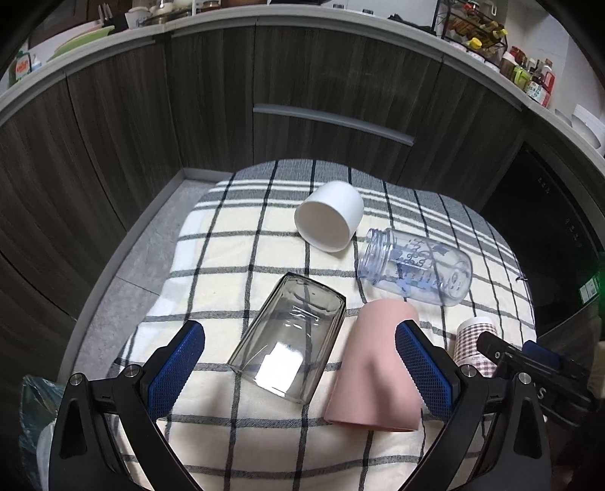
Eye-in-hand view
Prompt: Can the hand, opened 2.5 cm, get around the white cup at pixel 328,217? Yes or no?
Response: no

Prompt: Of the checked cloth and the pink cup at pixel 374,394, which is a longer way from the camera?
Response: the checked cloth

